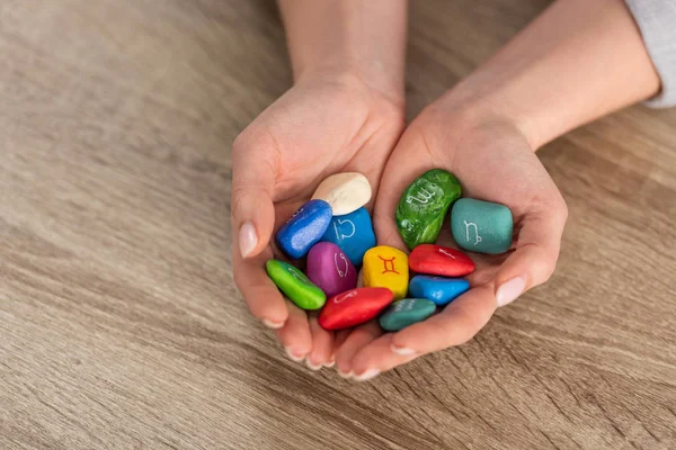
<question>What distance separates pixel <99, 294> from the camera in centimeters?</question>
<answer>58.3 cm</answer>
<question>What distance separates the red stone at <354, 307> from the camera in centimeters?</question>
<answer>51.1 cm</answer>
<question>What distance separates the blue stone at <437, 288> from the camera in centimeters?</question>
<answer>52.4 cm</answer>
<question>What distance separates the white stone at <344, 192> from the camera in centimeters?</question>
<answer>57.0 cm</answer>
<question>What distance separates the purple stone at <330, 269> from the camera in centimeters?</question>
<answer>54.1 cm</answer>
